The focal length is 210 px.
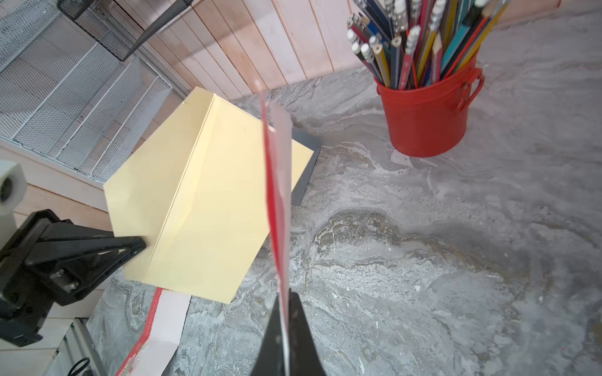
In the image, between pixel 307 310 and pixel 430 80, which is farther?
pixel 307 310

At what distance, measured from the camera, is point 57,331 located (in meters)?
0.579

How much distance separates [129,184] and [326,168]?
0.282m

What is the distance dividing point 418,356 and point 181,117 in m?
0.318

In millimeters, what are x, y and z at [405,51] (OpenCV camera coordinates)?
(96, -103, 173)

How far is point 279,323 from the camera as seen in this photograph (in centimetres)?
7.4

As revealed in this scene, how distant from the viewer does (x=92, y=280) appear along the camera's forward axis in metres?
0.208

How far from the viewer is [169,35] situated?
1.976ft

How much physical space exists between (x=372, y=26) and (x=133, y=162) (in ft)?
0.914

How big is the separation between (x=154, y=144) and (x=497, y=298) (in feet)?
1.197

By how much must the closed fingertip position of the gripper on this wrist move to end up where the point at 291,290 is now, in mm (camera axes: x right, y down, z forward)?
(2, 96, 220)

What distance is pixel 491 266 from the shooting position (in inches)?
8.37

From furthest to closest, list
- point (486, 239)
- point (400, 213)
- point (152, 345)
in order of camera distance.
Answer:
1. point (152, 345)
2. point (400, 213)
3. point (486, 239)

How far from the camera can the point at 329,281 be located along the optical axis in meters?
0.289

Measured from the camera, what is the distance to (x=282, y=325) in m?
0.073

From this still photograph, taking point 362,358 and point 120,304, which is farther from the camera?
point 120,304

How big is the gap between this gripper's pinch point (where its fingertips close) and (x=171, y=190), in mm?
167

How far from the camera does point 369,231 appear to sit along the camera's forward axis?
11.42 inches

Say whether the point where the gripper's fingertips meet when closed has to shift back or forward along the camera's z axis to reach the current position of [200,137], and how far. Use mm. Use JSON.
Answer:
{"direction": "forward", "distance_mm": 91}

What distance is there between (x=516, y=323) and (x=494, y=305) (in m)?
0.017

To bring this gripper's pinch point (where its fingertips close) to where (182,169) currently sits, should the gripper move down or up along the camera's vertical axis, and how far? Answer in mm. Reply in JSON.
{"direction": "up", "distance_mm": 65}

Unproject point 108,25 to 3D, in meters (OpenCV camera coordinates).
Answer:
(-0.458, -0.380, 0.533)

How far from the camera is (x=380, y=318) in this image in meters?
0.241

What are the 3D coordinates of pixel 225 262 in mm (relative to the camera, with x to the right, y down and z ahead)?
(-74, 83, 244)

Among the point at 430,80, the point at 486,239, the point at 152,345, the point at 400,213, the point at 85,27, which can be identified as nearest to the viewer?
the point at 430,80

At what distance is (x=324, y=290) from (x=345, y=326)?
0.044 m
